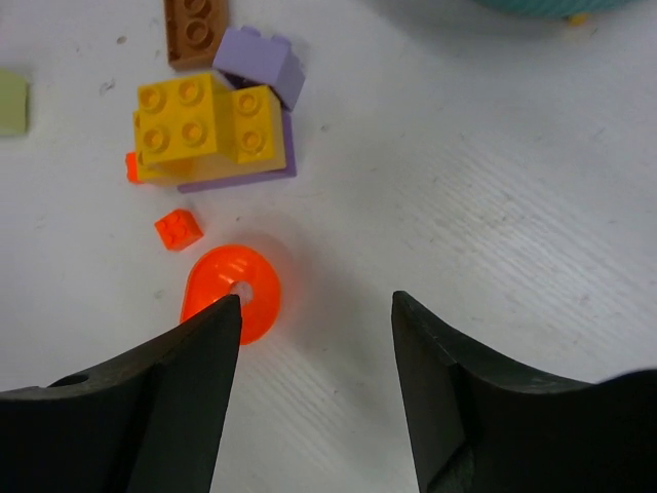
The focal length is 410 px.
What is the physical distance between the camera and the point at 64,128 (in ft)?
0.755

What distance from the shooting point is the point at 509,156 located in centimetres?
18.7

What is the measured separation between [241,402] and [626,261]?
0.193 meters

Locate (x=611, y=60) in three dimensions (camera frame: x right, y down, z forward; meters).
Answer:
(0.126, -0.085, 0.181)

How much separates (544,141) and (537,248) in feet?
0.161

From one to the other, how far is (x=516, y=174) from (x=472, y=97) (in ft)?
0.138

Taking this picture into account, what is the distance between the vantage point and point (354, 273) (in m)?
0.198

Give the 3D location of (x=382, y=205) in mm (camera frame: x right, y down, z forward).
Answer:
(25, -21, 197)

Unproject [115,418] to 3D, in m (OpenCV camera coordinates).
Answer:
(-0.033, 0.026, 0.062)

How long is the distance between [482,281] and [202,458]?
13.9 centimetres

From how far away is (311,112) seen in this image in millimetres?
205

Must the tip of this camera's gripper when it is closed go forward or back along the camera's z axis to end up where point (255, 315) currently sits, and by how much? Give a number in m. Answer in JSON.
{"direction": "forward", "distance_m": 0.043}

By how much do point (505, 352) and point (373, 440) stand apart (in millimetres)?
75

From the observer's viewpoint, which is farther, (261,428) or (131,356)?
(261,428)

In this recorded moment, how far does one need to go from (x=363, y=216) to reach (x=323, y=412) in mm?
98

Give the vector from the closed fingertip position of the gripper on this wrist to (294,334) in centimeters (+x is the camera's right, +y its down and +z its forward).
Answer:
(-1.3, 2.3, 5.4)

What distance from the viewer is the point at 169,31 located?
207 millimetres

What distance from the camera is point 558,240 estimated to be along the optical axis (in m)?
0.182

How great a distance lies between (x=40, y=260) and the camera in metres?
0.231

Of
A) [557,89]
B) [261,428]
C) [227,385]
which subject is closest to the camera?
[227,385]

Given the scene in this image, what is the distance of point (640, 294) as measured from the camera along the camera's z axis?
0.577ft

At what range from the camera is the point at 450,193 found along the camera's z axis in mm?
191

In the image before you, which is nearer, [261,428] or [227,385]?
[227,385]

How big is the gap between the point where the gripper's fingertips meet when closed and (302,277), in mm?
55

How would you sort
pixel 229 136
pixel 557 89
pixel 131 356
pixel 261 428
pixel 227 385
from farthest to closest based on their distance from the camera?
1. pixel 261 428
2. pixel 557 89
3. pixel 229 136
4. pixel 227 385
5. pixel 131 356

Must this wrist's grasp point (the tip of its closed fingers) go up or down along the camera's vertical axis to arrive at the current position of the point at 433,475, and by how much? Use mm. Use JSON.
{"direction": "down", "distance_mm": 31}
